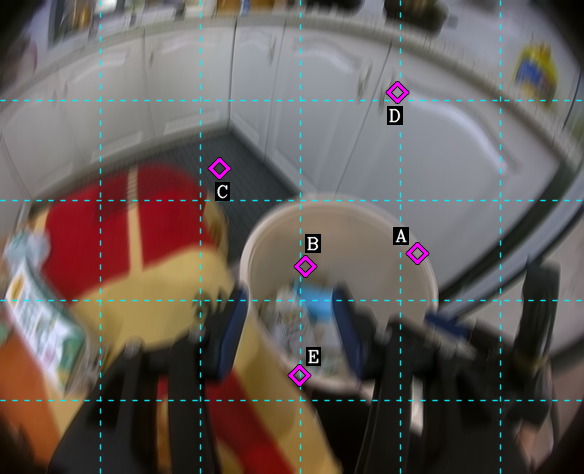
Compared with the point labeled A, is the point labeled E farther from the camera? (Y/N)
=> N.
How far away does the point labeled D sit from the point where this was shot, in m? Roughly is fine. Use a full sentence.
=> Seen from the camera, the point labeled D lies at a depth of 0.39 m.
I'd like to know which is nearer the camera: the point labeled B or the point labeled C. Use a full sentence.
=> Of the point labeled C and the point labeled B, the one nearer the lens is the point labeled B.
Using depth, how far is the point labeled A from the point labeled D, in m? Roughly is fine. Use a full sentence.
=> Taking depth into account, the point labeled A and the point labeled D are 0.37 m apart.
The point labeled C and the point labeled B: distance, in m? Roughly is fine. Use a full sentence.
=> Going straight from the point labeled C to the point labeled B covers 0.80 m.
